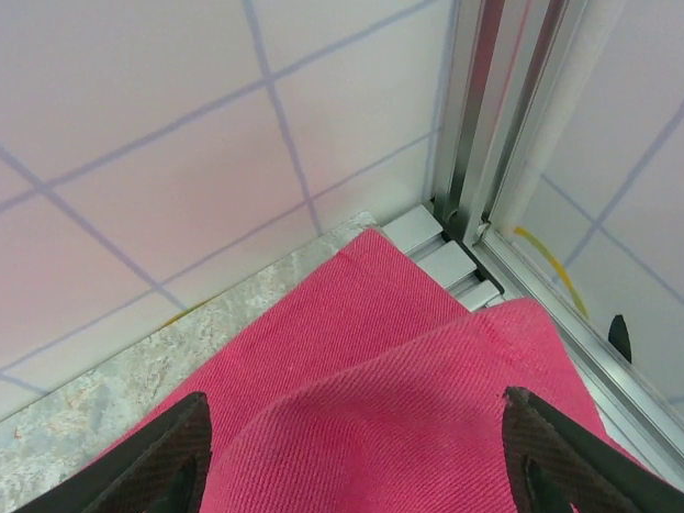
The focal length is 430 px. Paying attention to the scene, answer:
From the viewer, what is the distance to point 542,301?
0.235m

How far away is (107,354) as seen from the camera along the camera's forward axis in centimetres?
20.8

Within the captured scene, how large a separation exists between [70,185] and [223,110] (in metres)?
0.052

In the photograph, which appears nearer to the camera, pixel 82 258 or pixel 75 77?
pixel 75 77

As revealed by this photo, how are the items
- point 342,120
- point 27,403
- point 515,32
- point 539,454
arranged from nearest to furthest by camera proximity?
point 539,454 → point 515,32 → point 342,120 → point 27,403

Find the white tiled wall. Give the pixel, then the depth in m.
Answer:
[158,134], 0.136 m

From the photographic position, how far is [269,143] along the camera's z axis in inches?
6.44

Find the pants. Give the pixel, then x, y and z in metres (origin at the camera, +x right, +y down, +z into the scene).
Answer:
(355, 331), at (0.006, 0.033, 0.192)

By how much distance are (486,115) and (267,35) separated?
0.343ft

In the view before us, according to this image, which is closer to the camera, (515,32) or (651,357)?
(515,32)

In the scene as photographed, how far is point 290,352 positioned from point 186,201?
3.09 inches

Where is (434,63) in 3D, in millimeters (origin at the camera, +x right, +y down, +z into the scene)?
(38, -80, 178)

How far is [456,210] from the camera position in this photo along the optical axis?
9.79 inches

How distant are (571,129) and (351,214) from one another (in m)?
0.111

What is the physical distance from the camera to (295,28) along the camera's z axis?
0.133m

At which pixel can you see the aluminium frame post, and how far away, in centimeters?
(488,113), 18.7 centimeters

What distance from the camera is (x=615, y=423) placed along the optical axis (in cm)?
20.9

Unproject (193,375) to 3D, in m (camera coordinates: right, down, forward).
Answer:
(-0.068, 0.055, 0.200)

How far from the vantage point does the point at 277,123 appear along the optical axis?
158 mm

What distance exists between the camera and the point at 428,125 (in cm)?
20.9
